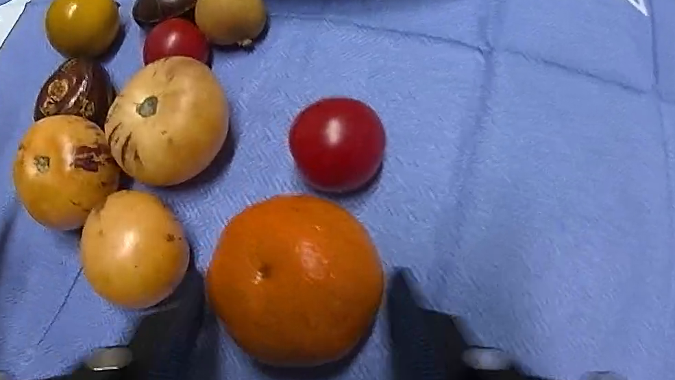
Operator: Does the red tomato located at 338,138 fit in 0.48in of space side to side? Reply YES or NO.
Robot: NO
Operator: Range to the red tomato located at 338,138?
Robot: About 12.3cm
